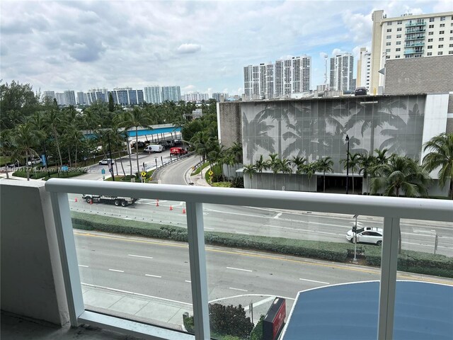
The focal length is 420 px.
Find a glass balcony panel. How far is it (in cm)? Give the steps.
Pixel: (133, 260)
Edge pixels: (81, 195), (181, 331)
Span in pixels = sqrt((181 - 81)^2 + (331 - 195)^2) = 169 px
Physical span: about 115.4 cm
Distance from the camera = focal length * physical span / span in pixels = 420 * 115.4 / 169 = 286.8 cm
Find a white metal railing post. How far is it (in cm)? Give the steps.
Pixel: (67, 255)
Edge pixels: (59, 193), (77, 324)
Span in pixels = sqrt((77 - 59)^2 + (324 - 193)^2) = 132 px
Physical span: about 96.8 cm
Distance from the camera = focal length * physical span / span in pixels = 420 * 96.8 / 132 = 308.0 cm
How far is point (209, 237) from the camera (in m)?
2.587
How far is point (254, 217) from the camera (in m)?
2.386
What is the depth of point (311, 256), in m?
2.346
